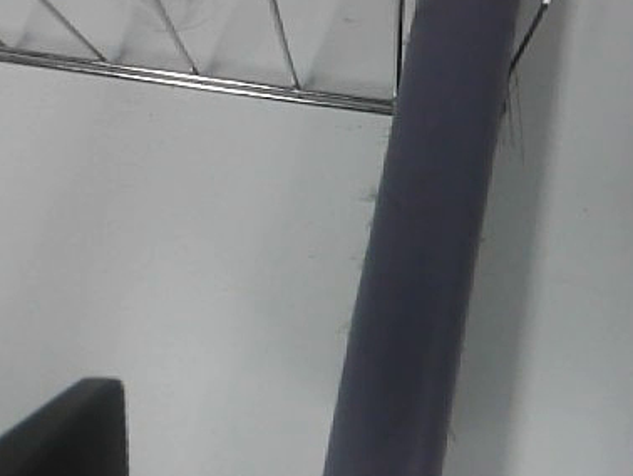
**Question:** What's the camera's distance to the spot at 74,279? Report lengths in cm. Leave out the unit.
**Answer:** 33.2

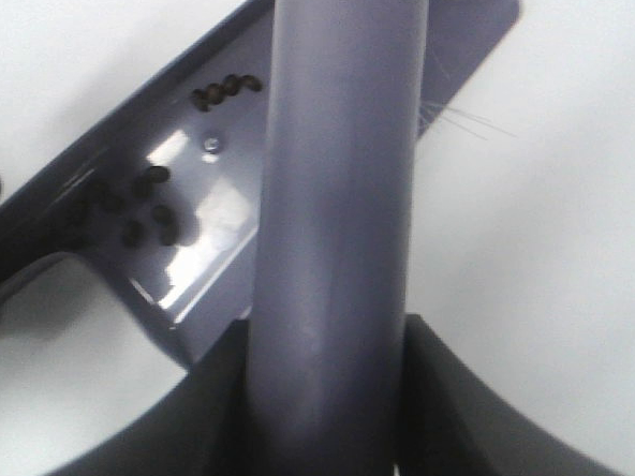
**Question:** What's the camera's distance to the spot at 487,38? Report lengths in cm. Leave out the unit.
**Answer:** 26.7

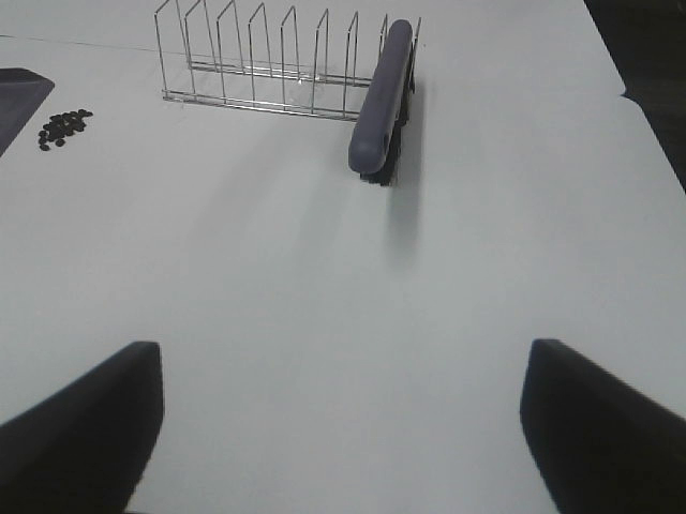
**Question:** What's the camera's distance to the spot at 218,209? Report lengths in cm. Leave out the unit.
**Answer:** 53.3

